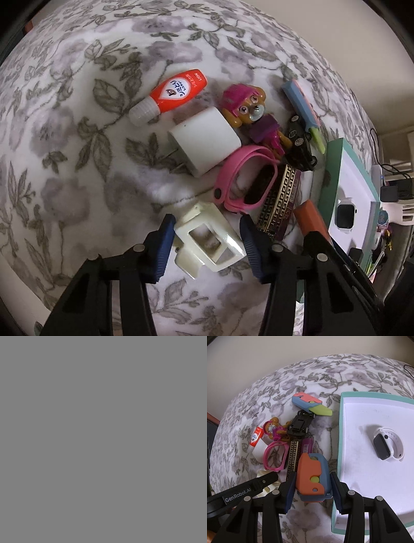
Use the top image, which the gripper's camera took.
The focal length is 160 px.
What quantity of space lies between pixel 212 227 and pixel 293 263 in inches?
2.30

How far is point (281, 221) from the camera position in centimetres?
13.3

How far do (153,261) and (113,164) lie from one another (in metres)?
0.088

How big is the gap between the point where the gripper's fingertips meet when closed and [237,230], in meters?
0.034

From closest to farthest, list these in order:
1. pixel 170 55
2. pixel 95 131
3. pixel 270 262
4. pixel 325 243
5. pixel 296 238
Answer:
pixel 270 262
pixel 325 243
pixel 95 131
pixel 170 55
pixel 296 238

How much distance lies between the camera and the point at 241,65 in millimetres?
161

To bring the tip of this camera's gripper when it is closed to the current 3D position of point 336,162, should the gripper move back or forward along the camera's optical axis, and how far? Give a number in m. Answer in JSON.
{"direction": "forward", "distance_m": 0.029}

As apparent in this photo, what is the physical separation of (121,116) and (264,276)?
159 mm

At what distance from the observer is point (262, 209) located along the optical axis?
14.5 cm

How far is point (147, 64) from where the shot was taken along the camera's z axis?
131mm

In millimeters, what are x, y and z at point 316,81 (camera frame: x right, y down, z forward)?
(209, -184, 206)

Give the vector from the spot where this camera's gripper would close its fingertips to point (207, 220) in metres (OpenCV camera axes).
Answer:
(0.001, -0.006, -0.028)

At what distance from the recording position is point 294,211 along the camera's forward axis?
14.0 cm

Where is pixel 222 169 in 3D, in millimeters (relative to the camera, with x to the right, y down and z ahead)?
(12, -6, 120)

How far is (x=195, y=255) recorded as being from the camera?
109mm

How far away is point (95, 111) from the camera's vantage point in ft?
0.376

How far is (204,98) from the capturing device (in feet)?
0.472

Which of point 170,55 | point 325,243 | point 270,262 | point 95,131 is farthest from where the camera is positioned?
point 170,55

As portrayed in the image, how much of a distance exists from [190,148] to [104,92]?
0.366 feet

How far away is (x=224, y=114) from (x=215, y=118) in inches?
1.05

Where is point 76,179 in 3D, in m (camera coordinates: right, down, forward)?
(-0.115, 0.002, 0.106)

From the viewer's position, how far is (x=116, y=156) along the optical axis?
118 millimetres

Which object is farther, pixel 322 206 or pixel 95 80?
pixel 322 206

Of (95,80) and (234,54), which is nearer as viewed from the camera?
(95,80)

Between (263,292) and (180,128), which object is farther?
(263,292)

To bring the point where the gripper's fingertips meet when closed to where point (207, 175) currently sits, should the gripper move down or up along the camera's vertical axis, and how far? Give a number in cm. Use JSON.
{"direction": "up", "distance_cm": 3.7}

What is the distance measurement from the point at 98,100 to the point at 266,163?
176 mm
